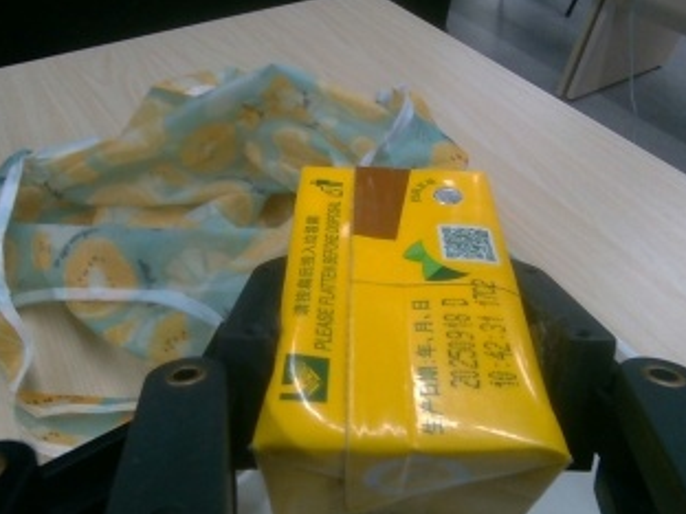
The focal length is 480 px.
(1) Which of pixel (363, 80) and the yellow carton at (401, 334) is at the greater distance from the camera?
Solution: Pixel (363, 80)
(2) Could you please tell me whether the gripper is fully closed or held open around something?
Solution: Held open around something
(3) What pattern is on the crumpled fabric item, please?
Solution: Yellow fruit on light blue-green
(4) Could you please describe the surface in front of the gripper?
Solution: It is a light, wood-grain tabletop.
